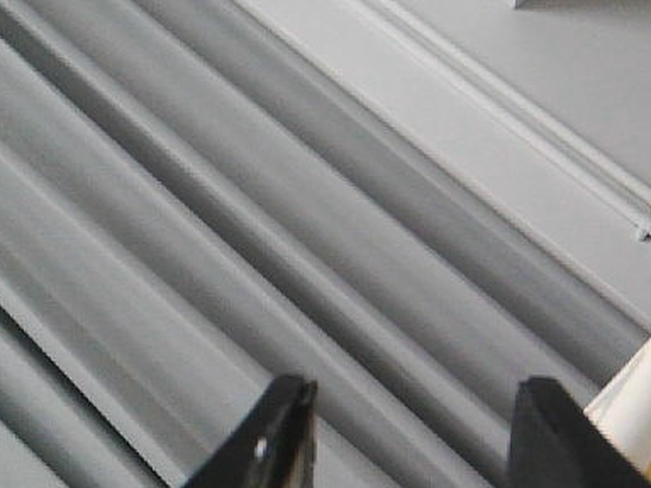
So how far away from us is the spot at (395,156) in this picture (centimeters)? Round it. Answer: 122 cm
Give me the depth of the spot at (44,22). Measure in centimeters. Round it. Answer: 125 cm
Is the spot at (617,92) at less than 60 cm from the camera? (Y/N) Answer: N
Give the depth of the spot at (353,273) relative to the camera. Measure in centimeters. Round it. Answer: 110 cm
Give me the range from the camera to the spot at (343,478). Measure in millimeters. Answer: 888 mm
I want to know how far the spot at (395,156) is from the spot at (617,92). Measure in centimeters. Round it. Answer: 39 cm
